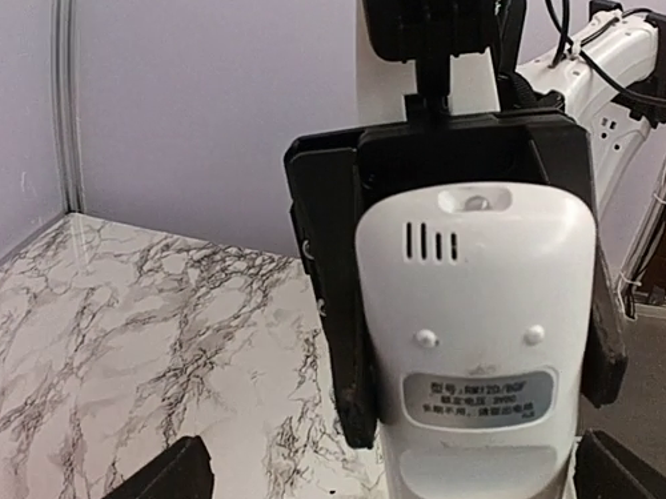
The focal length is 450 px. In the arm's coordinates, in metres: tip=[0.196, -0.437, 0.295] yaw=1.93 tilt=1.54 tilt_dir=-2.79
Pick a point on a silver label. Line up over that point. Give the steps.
Silver label: at (442, 402)
Where the gripper would land: (392, 466)
Error right in the picture ~ 0.004 m
Error up in the picture ~ -0.006 m, ignoring height (the point only appears above the landing spot because of the viewpoint)
Picture right, in the arm's axes = (cos(yaw), sin(yaw)) = (cos(1.93), sin(1.93)) = (-0.352, 0.936)
Picture up, in the arm's axes = (-sin(yaw), cos(yaw)) = (-0.936, -0.352)
Move = error right * picture right + error up * picture up = 0.004 * (-0.352, 0.936) + (-0.006) * (-0.936, -0.352) = (0.004, 0.006) m
New position = tip + move = (0.196, -0.437) + (0.004, 0.006) = (0.200, -0.431) m
Length of the move = sqrt(0.004**2 + 0.006**2) = 0.007 m
Lined up already (within 0.02 m)? 0.007 < 0.02, so yes
